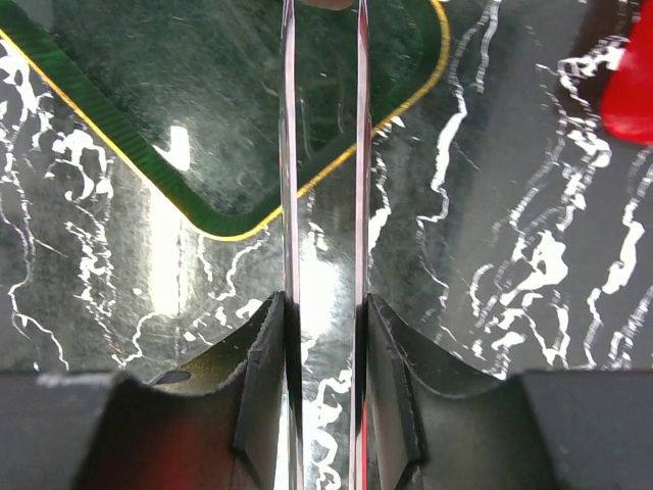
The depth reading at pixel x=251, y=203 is 25 cm.
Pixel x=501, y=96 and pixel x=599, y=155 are 8 cm apart.
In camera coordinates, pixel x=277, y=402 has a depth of 10 cm.
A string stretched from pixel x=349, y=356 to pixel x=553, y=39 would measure 24 cm.
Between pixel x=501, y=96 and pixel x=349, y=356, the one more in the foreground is pixel x=501, y=96.
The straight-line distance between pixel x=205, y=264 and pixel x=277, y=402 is 19 cm.
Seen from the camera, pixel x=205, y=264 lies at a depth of 27 cm.
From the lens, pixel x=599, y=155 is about 25 cm away.
